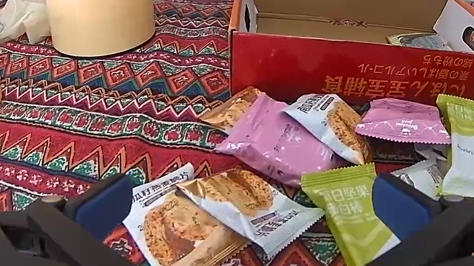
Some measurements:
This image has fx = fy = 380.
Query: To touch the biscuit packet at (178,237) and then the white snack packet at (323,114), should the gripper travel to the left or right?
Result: Right.
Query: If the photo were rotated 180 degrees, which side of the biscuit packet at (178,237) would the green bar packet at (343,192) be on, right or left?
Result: Left.
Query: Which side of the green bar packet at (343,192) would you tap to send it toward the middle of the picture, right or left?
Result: Right.
